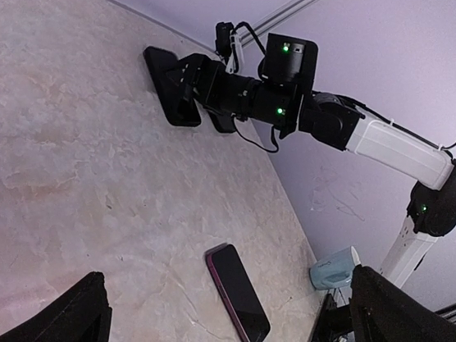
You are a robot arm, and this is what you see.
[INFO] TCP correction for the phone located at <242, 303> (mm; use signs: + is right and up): [22, -252]
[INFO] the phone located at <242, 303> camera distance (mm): 346
